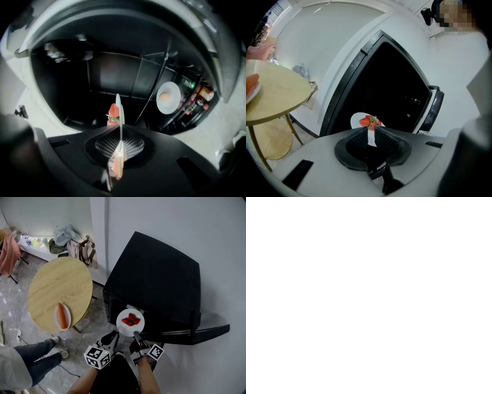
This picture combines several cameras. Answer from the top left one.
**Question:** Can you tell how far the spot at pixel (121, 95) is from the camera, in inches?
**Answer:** 17.2 inches

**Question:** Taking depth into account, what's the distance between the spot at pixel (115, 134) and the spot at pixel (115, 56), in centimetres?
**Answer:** 35.6 centimetres

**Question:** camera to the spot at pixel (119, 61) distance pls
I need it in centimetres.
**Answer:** 30.3 centimetres

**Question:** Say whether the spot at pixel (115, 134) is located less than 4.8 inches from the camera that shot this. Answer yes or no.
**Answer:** yes

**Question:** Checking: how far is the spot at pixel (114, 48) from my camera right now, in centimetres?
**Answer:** 24.6 centimetres

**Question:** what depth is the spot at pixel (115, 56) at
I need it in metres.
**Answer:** 0.288 metres

